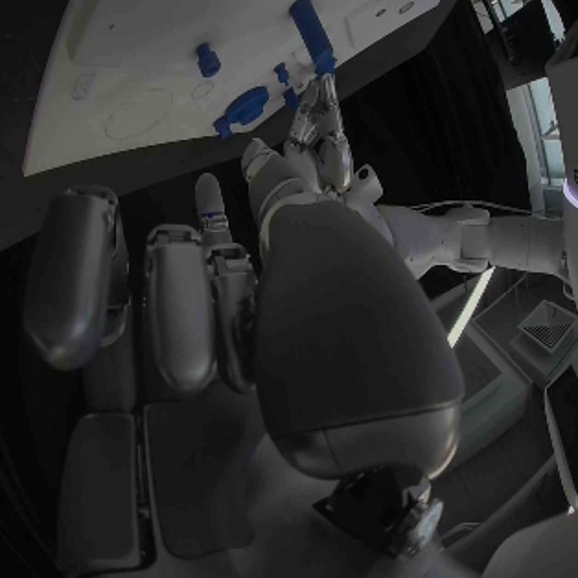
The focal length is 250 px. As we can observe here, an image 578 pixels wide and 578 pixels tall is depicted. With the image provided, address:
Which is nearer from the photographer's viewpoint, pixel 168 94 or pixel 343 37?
pixel 168 94

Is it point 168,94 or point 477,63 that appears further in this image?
point 477,63

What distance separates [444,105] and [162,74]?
58.59 inches

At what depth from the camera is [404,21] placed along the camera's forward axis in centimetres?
24.3

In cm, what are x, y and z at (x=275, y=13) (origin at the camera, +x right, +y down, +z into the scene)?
(-0.7, -14.2, 11.7)

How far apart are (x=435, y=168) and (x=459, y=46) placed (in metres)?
0.617

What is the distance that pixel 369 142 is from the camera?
3.499 feet

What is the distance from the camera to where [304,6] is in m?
0.116

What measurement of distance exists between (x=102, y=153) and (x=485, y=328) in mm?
2695

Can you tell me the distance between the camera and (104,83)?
100 millimetres

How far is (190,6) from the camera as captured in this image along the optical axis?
7.7 centimetres

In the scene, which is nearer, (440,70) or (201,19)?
(201,19)

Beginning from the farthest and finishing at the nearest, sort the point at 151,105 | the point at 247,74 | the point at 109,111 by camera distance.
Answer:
1. the point at 247,74
2. the point at 151,105
3. the point at 109,111

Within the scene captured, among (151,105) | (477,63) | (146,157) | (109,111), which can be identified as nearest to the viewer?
(109,111)

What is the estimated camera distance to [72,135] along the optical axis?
11.7cm

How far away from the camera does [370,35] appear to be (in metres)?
0.253

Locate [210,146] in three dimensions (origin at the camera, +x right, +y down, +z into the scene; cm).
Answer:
(-13.2, -19.1, 37.3)

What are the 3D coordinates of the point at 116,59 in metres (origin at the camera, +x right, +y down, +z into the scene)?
(-0.084, -0.085, 0.078)

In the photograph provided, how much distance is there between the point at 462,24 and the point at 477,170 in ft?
2.298

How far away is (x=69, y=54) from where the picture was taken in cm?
5.9

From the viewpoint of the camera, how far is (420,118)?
1099 mm

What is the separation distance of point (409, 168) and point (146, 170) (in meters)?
1.264

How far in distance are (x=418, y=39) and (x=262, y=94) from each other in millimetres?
461
